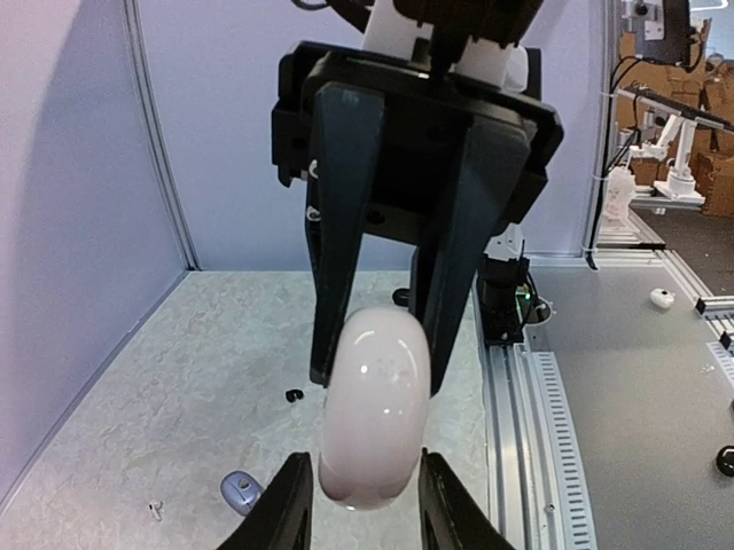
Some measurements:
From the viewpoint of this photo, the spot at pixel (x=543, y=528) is 0.349 metres away.
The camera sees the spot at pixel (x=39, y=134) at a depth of 0.515 metres.
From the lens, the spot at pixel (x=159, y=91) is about 0.792 metres away.
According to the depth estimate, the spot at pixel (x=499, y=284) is 0.653 metres from the camera.
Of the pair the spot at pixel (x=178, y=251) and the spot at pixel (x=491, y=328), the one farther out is the spot at pixel (x=178, y=251).
